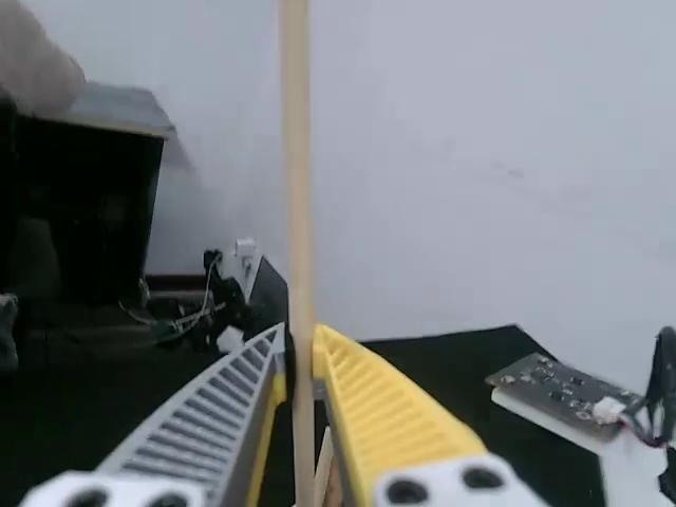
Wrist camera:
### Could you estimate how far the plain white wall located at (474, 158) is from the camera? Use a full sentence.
The distance between the lens and the plain white wall located at (474, 158) is 794 millimeters.

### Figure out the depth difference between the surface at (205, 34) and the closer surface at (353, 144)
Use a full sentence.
Along the optical axis, the surface at (205, 34) is offset behind the surface at (353, 144) by 365 millimeters.

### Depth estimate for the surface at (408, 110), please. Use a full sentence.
In this image, the depth of the surface at (408, 110) is roughly 910 millimeters.

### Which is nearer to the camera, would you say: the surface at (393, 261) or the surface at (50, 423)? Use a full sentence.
Between the surface at (393, 261) and the surface at (50, 423), the one more in the foreground is the surface at (50, 423).

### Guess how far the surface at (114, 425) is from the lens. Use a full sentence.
The estimated depth of the surface at (114, 425) from the camera is 400 millimeters.

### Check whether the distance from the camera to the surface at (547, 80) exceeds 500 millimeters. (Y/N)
Y.

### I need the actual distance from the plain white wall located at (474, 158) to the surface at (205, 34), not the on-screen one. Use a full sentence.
The segment joining the plain white wall located at (474, 158) and the surface at (205, 34) has a length of 979 millimeters.

